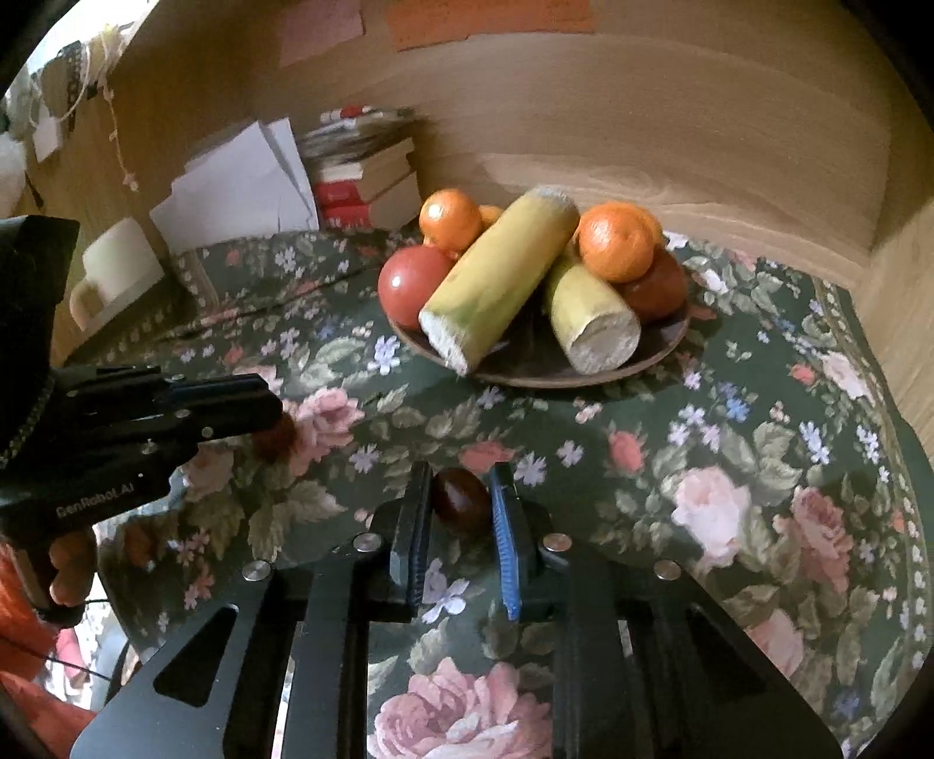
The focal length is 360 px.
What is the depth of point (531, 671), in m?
0.087
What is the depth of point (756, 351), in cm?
17.0
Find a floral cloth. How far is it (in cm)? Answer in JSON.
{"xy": [760, 459], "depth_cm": 12.6}
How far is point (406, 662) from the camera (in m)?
0.095
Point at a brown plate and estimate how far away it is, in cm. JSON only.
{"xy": [526, 357], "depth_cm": 17.0}
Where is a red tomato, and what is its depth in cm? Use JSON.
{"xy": [413, 272], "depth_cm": 17.2}
